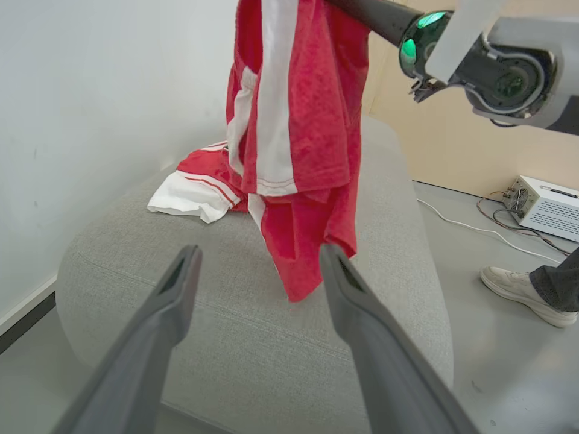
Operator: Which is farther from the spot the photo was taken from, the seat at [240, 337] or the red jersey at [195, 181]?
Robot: red jersey
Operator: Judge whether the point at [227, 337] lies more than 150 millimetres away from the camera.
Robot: Yes
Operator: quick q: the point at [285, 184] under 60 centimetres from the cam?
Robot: Yes
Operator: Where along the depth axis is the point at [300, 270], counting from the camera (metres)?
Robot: 0.326
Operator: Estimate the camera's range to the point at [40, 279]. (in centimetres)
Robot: 56.2
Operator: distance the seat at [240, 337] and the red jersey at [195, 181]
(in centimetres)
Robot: 25.1
